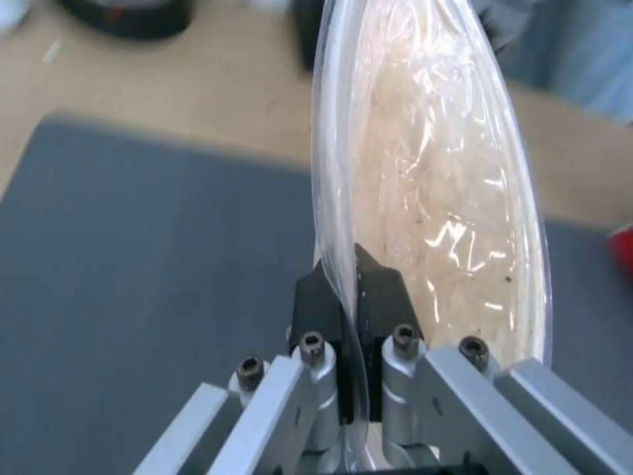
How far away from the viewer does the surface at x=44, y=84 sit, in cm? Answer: Its depth is about 31.3 centimeters.
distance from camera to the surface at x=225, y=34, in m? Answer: It's 0.424 meters away.
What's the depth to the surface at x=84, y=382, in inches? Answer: About 8.6 inches.
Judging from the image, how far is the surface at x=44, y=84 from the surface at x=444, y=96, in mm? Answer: I get 367 millimeters.
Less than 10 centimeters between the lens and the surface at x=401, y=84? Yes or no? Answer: No
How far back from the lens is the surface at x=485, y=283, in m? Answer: Around 0.182 meters.
